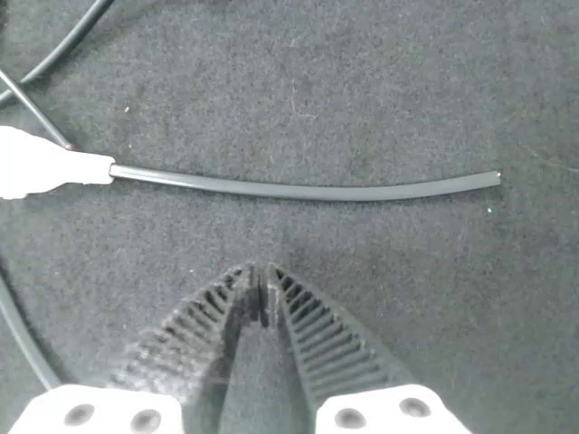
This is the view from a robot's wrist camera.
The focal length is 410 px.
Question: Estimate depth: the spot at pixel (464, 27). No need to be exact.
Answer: Roughly 14 centimeters from the viewpoint.

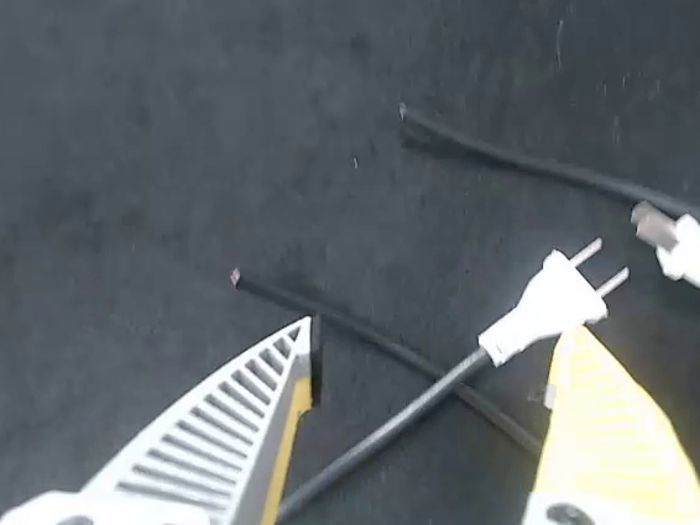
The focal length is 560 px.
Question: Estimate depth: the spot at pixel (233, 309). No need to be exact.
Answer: Roughly 19 centimeters from the viewpoint.

